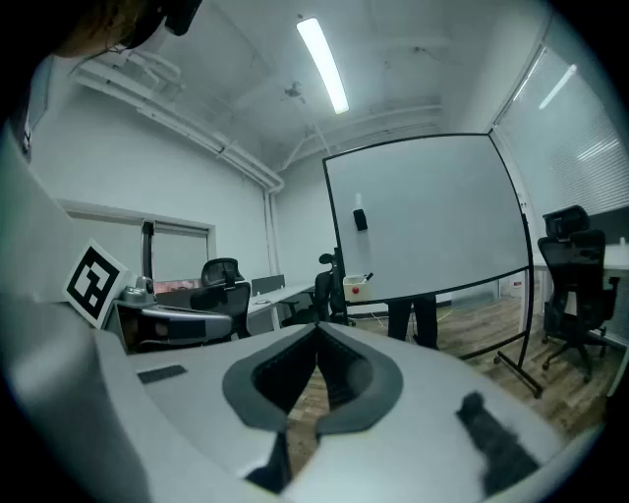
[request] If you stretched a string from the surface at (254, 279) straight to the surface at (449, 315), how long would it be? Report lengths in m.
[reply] Around 2.976 meters
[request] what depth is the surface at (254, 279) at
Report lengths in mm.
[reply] Around 2109 millimeters
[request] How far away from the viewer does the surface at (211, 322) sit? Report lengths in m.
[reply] Around 0.137 meters
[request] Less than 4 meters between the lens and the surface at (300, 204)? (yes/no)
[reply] Yes
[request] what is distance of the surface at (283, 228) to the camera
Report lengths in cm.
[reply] Around 293.9 centimeters
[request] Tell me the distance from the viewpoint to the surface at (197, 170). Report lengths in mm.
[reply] Around 1552 millimeters
